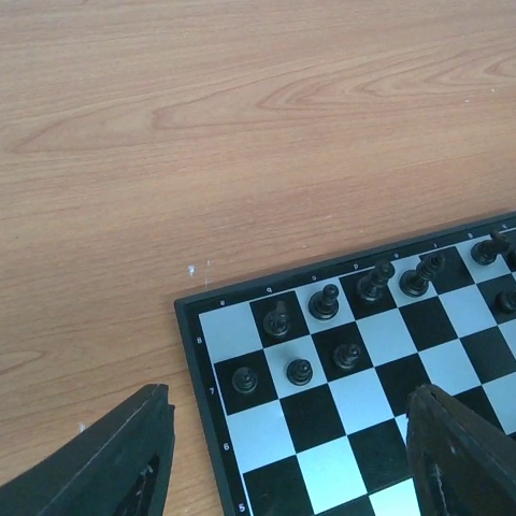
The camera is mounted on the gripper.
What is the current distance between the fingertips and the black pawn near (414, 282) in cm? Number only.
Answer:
20.5
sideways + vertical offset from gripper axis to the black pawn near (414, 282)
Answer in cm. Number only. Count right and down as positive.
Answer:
(8.2, 6.0)
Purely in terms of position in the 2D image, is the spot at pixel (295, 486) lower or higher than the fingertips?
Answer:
lower
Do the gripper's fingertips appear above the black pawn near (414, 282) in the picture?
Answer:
no
